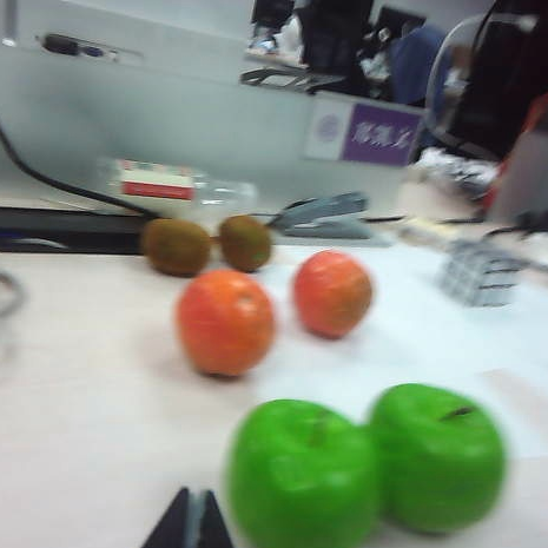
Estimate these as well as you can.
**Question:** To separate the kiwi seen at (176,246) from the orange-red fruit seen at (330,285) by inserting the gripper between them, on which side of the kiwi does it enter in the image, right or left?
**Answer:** right

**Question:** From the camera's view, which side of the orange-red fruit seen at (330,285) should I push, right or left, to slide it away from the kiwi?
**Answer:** left

